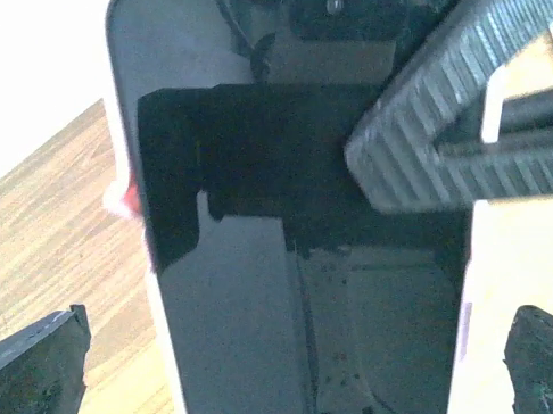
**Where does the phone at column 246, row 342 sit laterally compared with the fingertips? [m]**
0.011 meters to the left, more or less.

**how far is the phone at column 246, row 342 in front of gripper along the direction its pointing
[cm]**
Estimated 0.6 centimeters.

